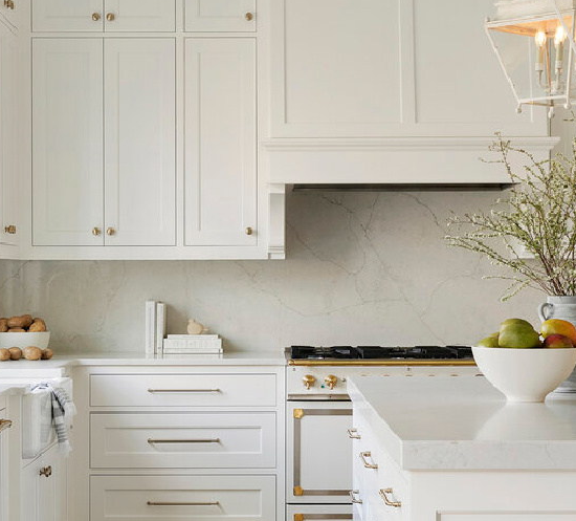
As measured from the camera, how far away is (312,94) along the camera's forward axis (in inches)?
191

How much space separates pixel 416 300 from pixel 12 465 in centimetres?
228

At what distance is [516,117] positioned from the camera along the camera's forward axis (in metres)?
4.76

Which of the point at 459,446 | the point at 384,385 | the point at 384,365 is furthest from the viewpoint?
the point at 384,365

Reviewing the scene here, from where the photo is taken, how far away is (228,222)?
502 cm

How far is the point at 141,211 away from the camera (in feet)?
16.5

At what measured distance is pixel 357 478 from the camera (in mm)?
3547

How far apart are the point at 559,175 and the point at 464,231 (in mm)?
2354

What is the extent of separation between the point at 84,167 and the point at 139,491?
1373 mm

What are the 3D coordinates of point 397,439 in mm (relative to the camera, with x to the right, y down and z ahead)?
(198, 325, 2108)

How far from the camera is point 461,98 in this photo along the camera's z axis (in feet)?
15.8

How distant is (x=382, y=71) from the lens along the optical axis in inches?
191

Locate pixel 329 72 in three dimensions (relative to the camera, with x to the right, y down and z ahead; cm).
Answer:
(17, -77, 486)

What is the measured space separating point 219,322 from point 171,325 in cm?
22

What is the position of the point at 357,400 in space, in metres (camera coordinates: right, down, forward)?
(0.20, 0.40, 3.31)

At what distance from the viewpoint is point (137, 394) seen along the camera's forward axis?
486cm

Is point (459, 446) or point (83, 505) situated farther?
point (83, 505)

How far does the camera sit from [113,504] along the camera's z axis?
4.88m

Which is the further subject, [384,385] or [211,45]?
[211,45]

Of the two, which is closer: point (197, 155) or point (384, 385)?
point (384, 385)

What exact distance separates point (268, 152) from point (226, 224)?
380mm

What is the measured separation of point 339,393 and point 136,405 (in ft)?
2.75

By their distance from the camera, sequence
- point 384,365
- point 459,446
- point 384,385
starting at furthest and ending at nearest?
point 384,365, point 384,385, point 459,446
